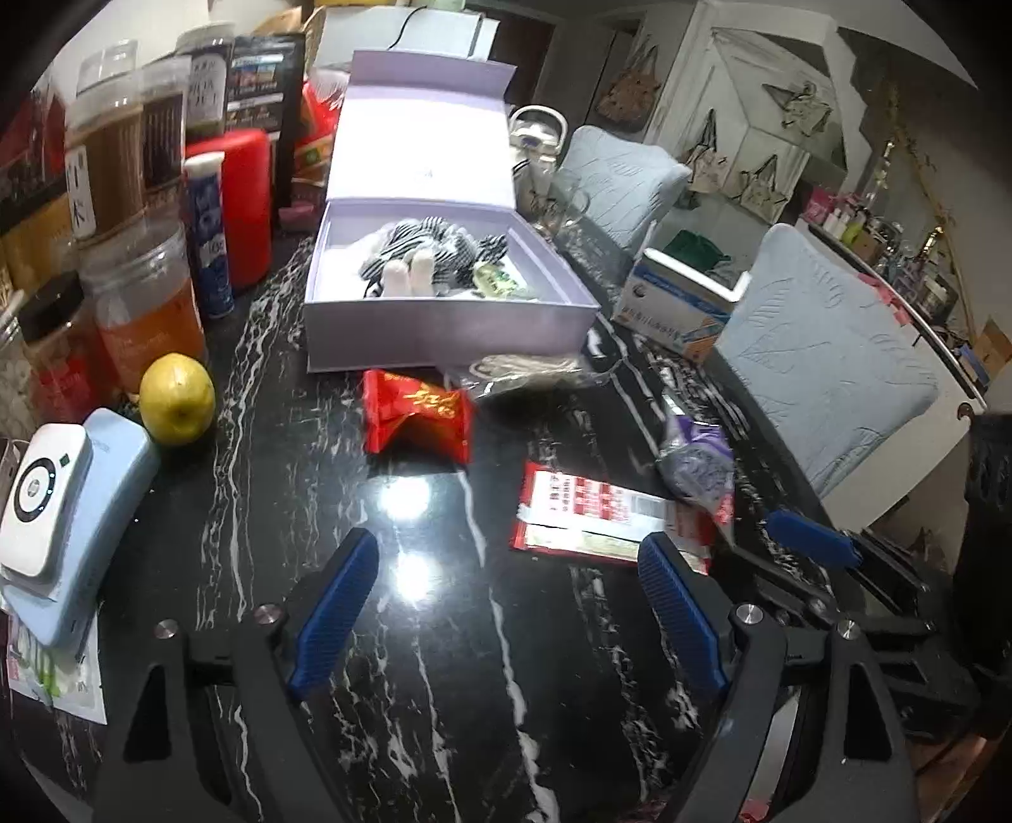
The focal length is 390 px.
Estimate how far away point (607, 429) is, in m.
0.288
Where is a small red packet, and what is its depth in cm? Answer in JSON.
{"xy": [434, 418], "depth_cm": 21.5}
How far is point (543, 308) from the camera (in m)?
0.277
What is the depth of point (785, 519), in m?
0.160
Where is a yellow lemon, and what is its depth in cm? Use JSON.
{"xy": [177, 390], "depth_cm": 15.9}
